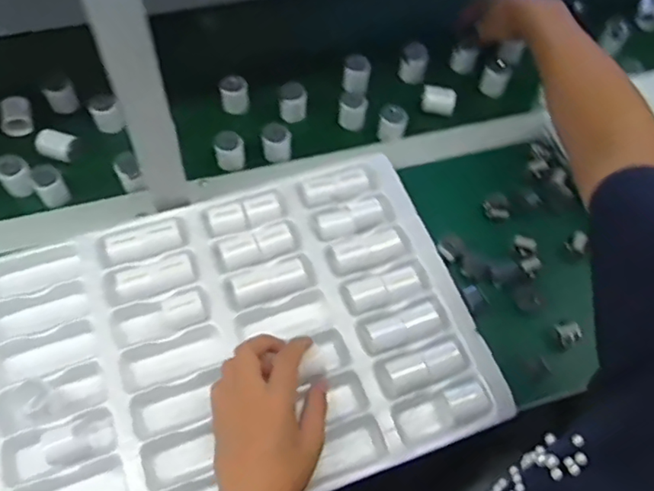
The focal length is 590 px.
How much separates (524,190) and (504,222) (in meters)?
0.047

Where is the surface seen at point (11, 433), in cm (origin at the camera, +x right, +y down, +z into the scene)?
(-27.2, 16.2, 50.6)

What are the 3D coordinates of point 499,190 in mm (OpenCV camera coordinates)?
(194, -62, 660)

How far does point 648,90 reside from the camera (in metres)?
0.688

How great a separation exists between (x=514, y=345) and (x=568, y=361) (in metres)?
0.051

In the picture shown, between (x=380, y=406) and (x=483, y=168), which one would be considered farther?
(x=483, y=168)

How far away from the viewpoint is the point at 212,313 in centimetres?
56.9

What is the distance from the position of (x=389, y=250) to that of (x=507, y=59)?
363 mm

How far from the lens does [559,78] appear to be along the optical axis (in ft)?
1.810

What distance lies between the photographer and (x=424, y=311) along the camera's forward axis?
57.5cm

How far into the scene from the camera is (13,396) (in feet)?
1.696

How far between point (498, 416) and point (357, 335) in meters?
0.147

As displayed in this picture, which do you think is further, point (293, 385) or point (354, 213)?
point (354, 213)

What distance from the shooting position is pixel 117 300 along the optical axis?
562mm

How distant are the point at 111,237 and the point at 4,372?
15.6 cm

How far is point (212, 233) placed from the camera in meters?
0.608

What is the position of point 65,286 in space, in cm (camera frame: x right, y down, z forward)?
(-25.8, 4.0, 57.9)

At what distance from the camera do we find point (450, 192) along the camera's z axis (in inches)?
26.63

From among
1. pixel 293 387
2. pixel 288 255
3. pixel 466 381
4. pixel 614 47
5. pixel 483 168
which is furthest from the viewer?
pixel 614 47

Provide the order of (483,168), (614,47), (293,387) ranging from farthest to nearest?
(614,47) > (483,168) > (293,387)

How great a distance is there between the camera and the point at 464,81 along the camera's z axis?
0.787 meters

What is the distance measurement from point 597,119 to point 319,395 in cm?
34.6

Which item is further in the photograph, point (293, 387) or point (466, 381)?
point (466, 381)
